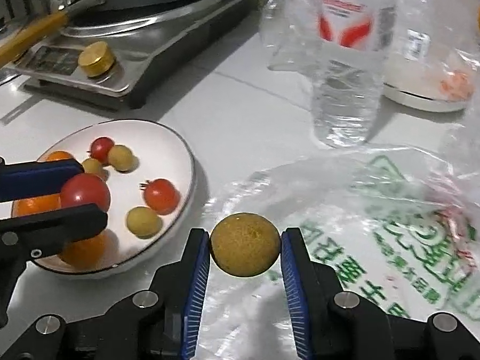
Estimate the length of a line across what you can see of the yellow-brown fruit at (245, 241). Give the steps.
Physical size: about 2.5 cm
Opposite edges: (245, 212), (245, 278)
Apparent size = 278 - 212 = 66 px
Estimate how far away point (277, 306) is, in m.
0.21
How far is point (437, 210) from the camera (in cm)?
22.3
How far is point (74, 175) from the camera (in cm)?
15.5
